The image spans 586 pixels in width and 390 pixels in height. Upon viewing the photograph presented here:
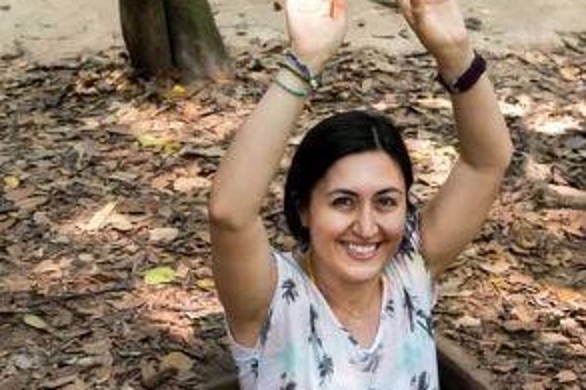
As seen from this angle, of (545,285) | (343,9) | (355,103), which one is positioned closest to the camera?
(343,9)

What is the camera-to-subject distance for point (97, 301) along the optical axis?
4.42m

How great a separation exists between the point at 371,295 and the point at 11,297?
1544mm

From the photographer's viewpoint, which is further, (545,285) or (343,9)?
(545,285)

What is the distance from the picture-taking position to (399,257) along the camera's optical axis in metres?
3.56

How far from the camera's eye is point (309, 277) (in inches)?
137

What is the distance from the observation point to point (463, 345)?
4.05m

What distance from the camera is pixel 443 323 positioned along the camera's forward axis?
4.19 m

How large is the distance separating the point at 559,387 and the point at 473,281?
736mm

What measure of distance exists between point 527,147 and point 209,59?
1696 millimetres

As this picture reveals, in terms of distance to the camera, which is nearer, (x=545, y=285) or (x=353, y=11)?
(x=545, y=285)

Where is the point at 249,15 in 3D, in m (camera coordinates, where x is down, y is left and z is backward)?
(-1.05, 0.25, -7.33)

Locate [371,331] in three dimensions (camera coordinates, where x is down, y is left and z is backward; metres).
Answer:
(0.39, -0.22, -3.51)

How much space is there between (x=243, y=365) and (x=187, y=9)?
3.05m

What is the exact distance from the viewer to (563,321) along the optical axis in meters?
4.19

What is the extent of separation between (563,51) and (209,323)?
326 cm

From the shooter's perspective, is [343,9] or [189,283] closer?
[343,9]

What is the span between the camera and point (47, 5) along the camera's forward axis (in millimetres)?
7635

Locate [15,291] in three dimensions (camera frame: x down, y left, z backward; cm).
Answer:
(35, 99, -450)

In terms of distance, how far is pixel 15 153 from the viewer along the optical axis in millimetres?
5665

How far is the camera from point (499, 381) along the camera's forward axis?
3.83 meters

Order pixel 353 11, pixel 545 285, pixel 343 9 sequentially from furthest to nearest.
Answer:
pixel 353 11 → pixel 545 285 → pixel 343 9

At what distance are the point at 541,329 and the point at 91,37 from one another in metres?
3.82
